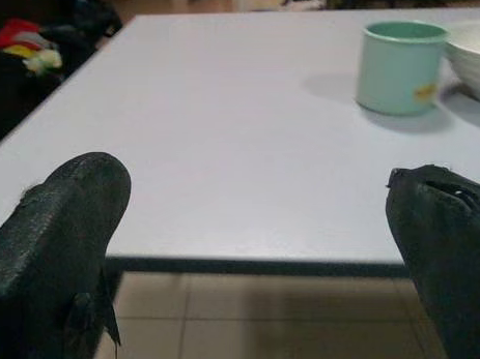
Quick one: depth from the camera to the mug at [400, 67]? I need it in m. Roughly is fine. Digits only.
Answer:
0.40
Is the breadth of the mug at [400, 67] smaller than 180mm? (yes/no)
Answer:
yes
